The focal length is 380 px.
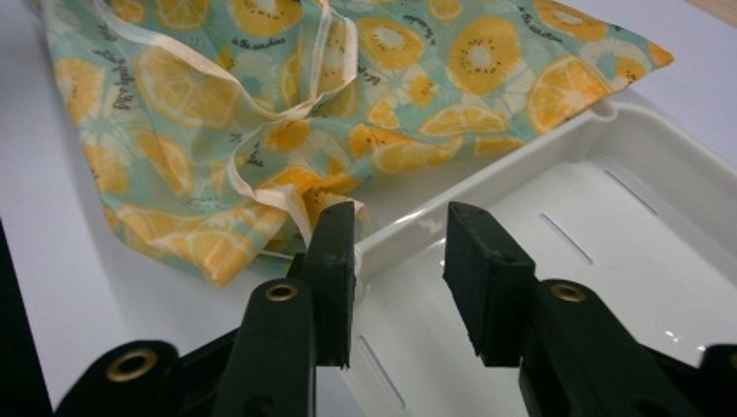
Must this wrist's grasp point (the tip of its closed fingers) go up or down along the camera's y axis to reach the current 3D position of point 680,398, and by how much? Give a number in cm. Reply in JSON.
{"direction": "down", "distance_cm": 1.8}

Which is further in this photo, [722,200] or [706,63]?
[706,63]

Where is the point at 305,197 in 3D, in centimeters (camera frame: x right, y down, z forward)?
(-2.8, -0.5, 16.8)

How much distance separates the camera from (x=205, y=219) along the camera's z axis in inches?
5.61

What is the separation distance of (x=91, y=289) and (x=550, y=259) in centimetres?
22.8

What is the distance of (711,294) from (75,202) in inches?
13.27

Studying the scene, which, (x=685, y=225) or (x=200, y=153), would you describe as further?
(x=685, y=225)

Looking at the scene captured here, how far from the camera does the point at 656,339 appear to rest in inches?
6.88

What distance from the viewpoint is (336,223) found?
0.304 feet

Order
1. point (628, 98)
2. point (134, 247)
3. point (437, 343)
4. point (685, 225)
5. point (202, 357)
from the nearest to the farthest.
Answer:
1. point (202, 357)
2. point (134, 247)
3. point (437, 343)
4. point (685, 225)
5. point (628, 98)

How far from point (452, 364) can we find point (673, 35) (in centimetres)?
31.6

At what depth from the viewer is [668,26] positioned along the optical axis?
0.986 feet

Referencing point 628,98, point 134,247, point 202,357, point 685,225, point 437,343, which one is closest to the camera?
point 202,357

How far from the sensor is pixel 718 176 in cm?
18.5

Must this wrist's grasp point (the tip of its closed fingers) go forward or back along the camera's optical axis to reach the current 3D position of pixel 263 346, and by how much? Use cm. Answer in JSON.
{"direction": "back", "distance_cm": 5.5}

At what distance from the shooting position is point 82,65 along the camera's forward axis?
0.551 feet

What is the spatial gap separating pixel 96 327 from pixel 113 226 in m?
0.061

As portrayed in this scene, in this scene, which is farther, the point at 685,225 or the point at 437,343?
the point at 685,225

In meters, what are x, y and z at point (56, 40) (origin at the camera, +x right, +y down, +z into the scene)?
(-0.149, -0.080, 0.179)

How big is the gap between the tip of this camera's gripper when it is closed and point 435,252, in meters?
0.087

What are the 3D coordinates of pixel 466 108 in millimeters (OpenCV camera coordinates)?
(58, -59, 222)

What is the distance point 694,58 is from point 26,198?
454 mm

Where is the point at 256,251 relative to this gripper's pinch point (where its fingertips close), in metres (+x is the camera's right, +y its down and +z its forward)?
(-0.050, 0.009, 0.027)

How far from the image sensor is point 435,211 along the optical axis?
0.172 metres

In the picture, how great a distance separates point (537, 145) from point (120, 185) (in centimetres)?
18.8

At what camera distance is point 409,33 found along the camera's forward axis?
0.829 feet

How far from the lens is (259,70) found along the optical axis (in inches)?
8.98
